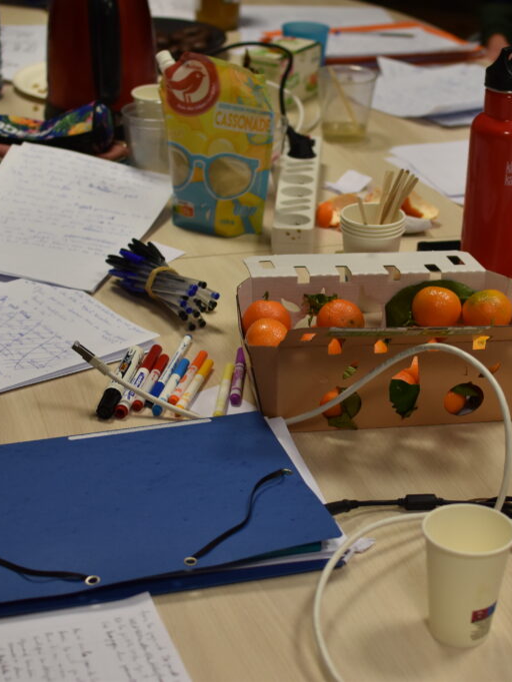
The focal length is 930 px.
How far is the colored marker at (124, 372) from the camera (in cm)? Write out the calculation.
Opposite edges: (137, 346), (99, 420)
Real size parallel to the image plane ≈ 8.6 cm
Size in pixels = sqrt((137 - 99)^2 + (420 - 346)^2) = 83 px
Depth = focal length * real size / size in pixels = 930 * 8.6 / 83 = 96.4 cm
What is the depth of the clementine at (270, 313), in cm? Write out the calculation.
Opposite edges: (242, 317), (290, 316)
Real size parallel to the image plane ≈ 4.9 cm
Size in pixels = sqrt((290 - 242)^2 + (317 - 316)^2) = 48 px
Depth = focal length * real size / size in pixels = 930 * 4.9 / 48 = 94.9 cm
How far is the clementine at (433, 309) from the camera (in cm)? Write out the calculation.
Opposite edges: (411, 306), (461, 306)
Real size parallel to the image plane ≈ 5.3 cm
Size in pixels = 461 - 411 = 50 px
Depth = focal length * real size / size in pixels = 930 * 5.3 / 50 = 98.6 cm
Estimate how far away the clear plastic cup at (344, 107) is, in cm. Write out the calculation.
Opposite edges: (347, 64), (347, 141)
Real size parallel to the image plane ≈ 14.3 cm
Size in pixels = 141 - 64 = 77 px
Depth = focal length * real size / size in pixels = 930 * 14.3 / 77 = 172.7 cm
